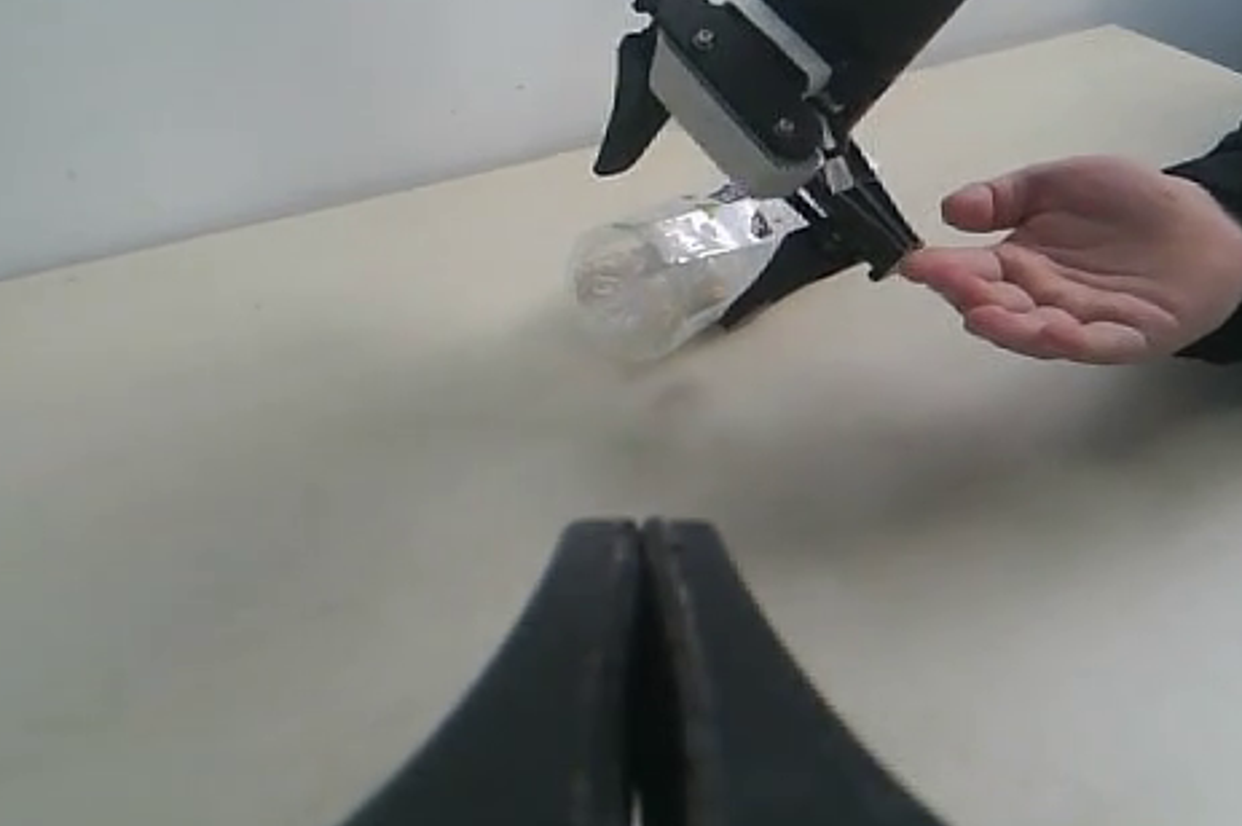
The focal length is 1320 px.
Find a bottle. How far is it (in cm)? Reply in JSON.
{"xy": [658, 272], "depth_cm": 57.8}
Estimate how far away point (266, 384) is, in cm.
58.0
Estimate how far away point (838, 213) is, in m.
0.517
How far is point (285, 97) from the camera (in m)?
0.702
